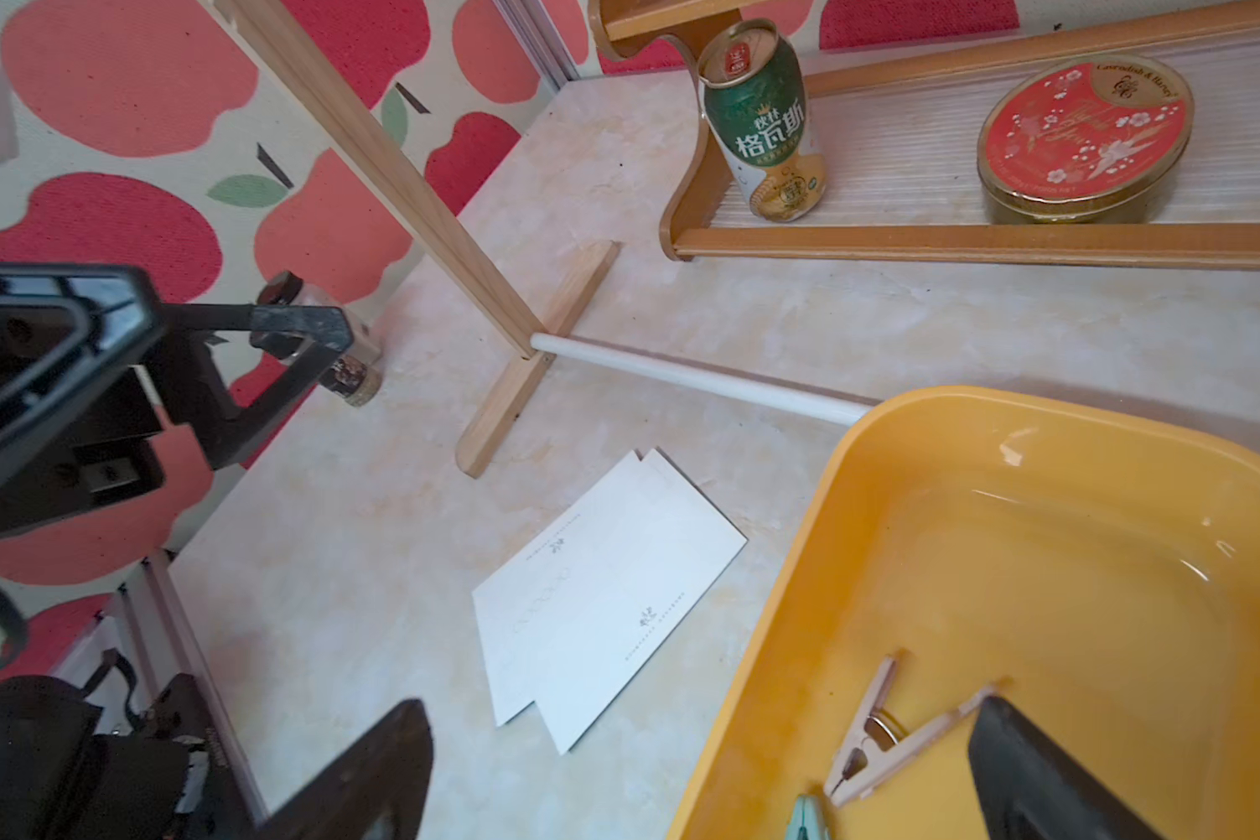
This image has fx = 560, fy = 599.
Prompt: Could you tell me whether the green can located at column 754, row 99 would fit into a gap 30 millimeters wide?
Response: no

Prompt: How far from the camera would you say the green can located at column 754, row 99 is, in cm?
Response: 34.7

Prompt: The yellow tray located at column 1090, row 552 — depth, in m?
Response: 0.241

